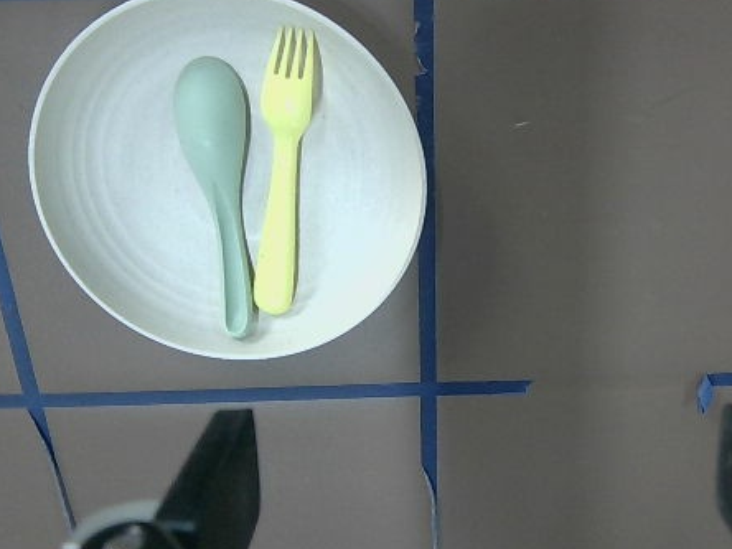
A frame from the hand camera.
the point at <134, 381> distance from lens = 47.8 cm.
the point at <84, 68> depth (from camera) = 37.6 cm.
front-most of the point at <2, 434>, the point at <147, 83> = The point at <147, 83>.
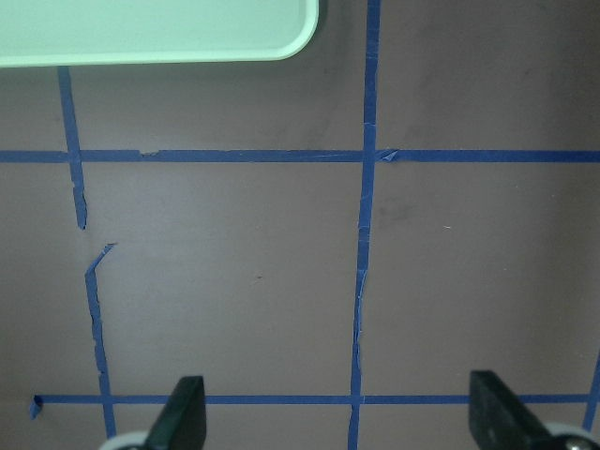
the point at <174, 104> distance from lens = 34.8 cm.
the point at <111, 97> depth (from camera) = 34.6 cm.
front-most of the point at <447, 67>, the point at <157, 306> = The point at <447, 67>.
